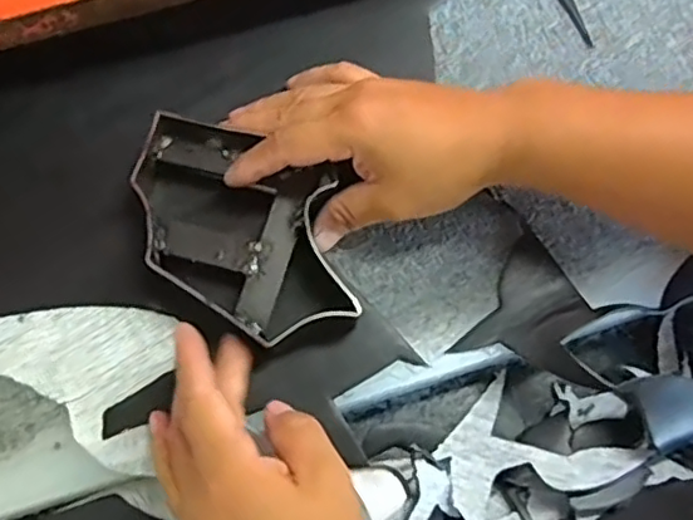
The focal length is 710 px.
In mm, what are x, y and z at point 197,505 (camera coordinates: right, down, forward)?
(-62, 103, 295)

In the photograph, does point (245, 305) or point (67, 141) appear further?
point (67, 141)

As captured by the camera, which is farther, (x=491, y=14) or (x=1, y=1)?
(x=491, y=14)

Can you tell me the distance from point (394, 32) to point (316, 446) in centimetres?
26.4

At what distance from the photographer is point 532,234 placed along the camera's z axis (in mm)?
407

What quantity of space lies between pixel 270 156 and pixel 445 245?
0.11 meters

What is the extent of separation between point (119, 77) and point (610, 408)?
0.36m

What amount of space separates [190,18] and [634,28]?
0.28 m

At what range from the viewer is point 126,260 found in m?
0.40

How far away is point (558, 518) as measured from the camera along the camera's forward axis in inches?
14.95

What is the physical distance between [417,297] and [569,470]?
0.400ft

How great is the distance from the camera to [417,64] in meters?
0.44

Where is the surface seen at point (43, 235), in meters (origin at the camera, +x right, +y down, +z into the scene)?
(-0.170, -0.014, 0.397)

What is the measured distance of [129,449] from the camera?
0.36 metres

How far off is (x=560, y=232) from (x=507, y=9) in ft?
0.50

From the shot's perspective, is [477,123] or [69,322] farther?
[69,322]

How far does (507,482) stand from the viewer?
390 millimetres

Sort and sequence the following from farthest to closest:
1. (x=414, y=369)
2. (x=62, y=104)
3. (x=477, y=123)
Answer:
(x=62, y=104), (x=414, y=369), (x=477, y=123)

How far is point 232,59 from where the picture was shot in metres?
0.45

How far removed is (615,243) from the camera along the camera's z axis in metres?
0.41

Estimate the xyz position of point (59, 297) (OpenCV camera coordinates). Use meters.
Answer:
(-0.157, 0.020, 0.387)

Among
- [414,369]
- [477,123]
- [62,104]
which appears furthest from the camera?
[62,104]

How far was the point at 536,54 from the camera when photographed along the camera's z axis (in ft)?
1.46
